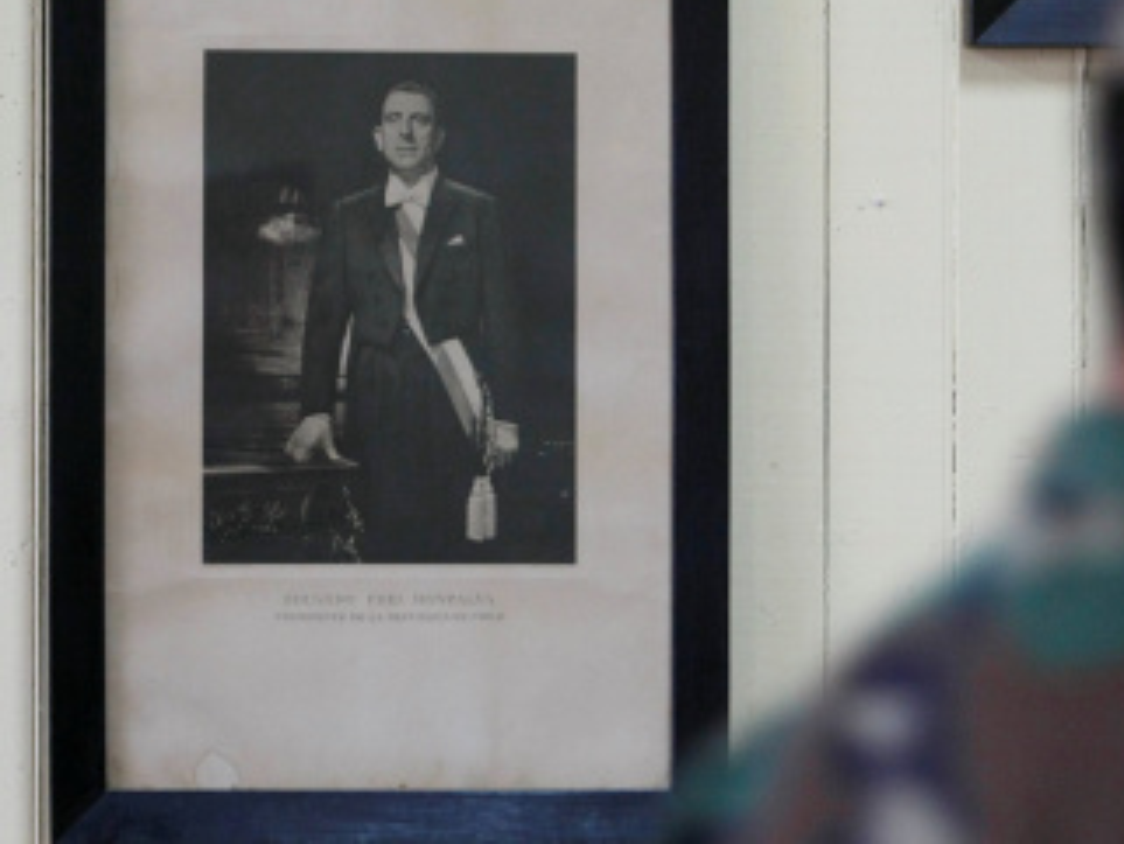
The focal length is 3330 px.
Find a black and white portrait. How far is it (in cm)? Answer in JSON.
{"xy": [390, 309], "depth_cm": 189.8}
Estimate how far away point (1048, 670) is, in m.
1.05
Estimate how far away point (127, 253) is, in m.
1.89
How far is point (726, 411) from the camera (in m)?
1.88
